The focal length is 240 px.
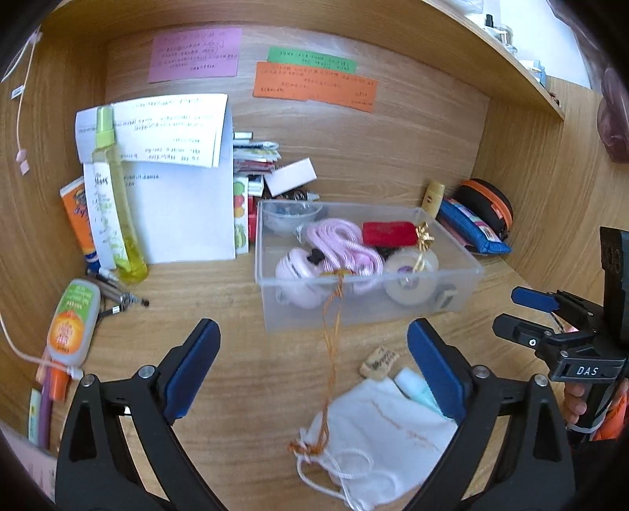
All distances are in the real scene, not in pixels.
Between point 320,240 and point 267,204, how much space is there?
93 mm

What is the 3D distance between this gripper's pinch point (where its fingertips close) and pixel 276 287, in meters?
0.072

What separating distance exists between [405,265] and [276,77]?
33.5 cm

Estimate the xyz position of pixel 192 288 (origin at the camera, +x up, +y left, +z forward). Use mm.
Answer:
(-42, 146, 263)

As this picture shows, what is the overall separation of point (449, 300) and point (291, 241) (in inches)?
9.38

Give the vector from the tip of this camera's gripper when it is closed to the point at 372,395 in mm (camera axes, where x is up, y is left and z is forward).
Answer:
(-79, -48, 34)

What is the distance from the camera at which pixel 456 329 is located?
10.09 inches

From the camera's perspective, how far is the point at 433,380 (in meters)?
0.077

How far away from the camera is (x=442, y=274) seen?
8.85 inches

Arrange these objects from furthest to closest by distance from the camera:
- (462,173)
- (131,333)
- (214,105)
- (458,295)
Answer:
1. (462,173)
2. (458,295)
3. (131,333)
4. (214,105)

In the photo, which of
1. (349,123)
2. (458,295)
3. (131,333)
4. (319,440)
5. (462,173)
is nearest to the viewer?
(319,440)

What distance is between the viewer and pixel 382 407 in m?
0.153

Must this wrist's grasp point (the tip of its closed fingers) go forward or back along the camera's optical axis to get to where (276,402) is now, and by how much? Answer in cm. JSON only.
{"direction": "forward", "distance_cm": 4.0}

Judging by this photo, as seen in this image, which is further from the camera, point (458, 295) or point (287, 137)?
point (287, 137)

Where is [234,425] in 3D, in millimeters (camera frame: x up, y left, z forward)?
(-135, 62, 146)

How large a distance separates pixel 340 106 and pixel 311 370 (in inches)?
15.41

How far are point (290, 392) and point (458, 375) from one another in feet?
0.514

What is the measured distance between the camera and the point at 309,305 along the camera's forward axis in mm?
216

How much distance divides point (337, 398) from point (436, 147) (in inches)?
20.02

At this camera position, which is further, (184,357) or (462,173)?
(462,173)

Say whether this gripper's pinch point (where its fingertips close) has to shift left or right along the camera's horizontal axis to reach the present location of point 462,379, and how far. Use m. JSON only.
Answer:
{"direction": "right", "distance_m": 0.049}

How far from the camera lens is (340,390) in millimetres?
187

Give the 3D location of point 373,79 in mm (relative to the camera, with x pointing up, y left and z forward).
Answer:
(304, -106, 333)

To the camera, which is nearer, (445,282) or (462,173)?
(445,282)

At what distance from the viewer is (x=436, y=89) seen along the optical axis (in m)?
0.358

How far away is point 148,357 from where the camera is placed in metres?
0.175

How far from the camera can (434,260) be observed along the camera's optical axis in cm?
28.2
